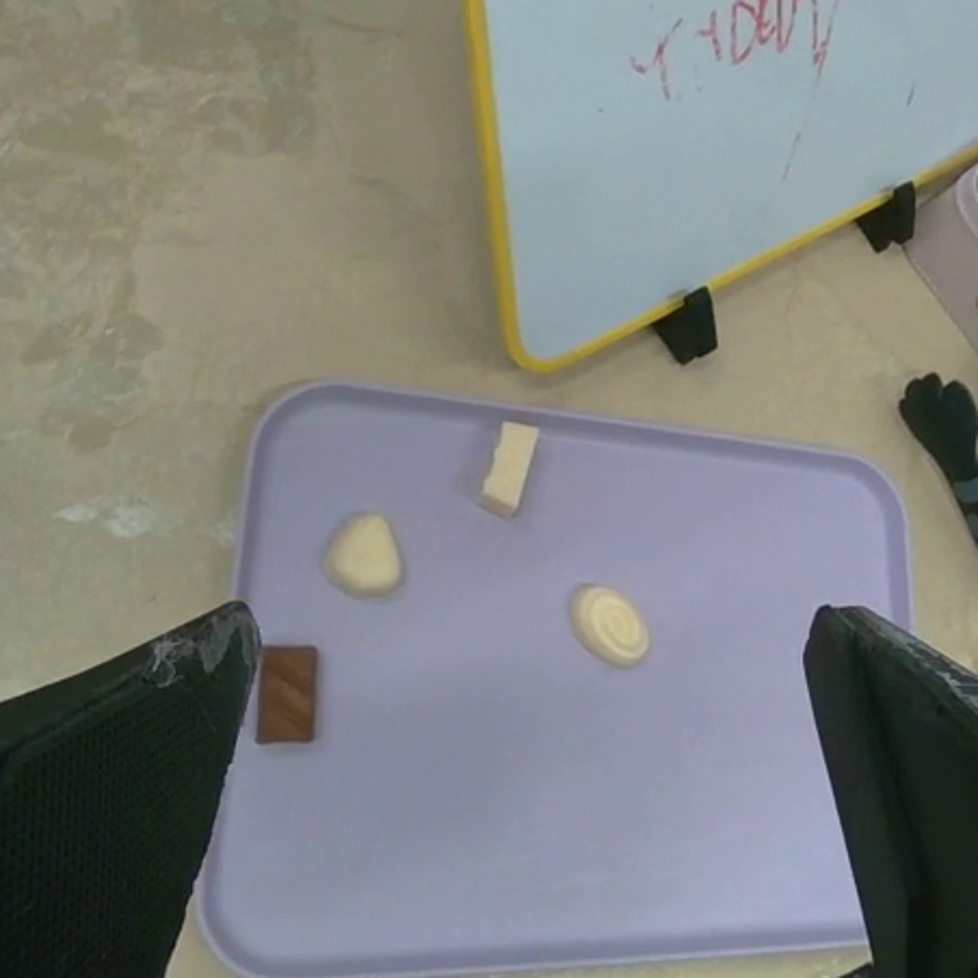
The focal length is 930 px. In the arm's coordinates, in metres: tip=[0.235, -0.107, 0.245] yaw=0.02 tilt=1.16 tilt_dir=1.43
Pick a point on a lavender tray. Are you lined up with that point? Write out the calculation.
Lavender tray: pixel (544, 810)
Where the gripper would land if it went straight down: (365, 703)
Gap right in the picture ≈ 0.073 m
Gap up in the picture ≈ -0.039 m
Picture right, in the arm's axes = (cos(yaw), sin(yaw)) = (cos(0.02), sin(0.02)) = (1.000, 0.020)
Picture up, in the arm's axes = (-sin(yaw), cos(yaw)) = (-0.020, 1.000)
Move = gap right · picture right + gap up · picture up = 0.073 · (1.000, 0.020) + (-0.039) · (-0.020, 1.000) = (0.074, -0.038) m
Goal = tip + move = (0.235, -0.107) + (0.074, -0.038) = (0.309, -0.145) m
Length of the move = √(0.074² + (-0.038)²) = 0.083 m
Lined up (within 0.02 m)? 0.083 ≥ 0.02, so no
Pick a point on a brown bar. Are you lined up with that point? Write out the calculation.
Brown bar: pixel (291, 663)
Where the gripper would land if it went straight down: (365, 703)
Gap right in the picture ≈ -0.030 m
Gap up in the picture ≈ 0.013 m
Picture right, in the arm's axes = (cos(yaw), sin(yaw)) = (cos(0.02), sin(0.02)) = (1.000, 0.020)
Picture up, in the arm's axes = (-sin(yaw), cos(yaw)) = (-0.020, 1.000)
Move = gap right · picture right + gap up · picture up = -0.030 · (1.000, 0.020) + 0.013 · (-0.020, 1.000) = (-0.030, 0.012) m
Goal = tip + move = (0.235, -0.107) + (-0.030, 0.012) = (0.205, -0.095) m
Length of the move = √((-0.030)² + 0.012²) = 0.032 m
Lined up (within 0.02 m)? 0.032 ≥ 0.02, so no
